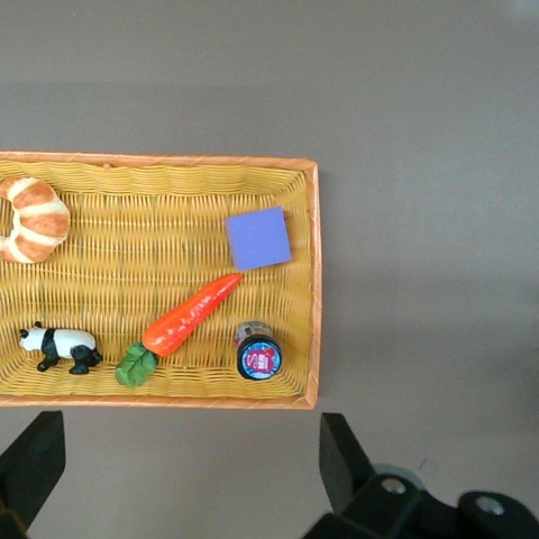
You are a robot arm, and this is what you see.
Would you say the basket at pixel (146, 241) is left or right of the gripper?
That's left.
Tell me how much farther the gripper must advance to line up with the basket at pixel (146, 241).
Approximately 37.9 cm.
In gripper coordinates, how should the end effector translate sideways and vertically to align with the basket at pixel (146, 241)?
The gripper should go 8.0 cm left and 6.9 cm up.
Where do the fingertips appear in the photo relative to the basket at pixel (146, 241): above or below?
In the photo, the fingertips are below the basket at pixel (146, 241).
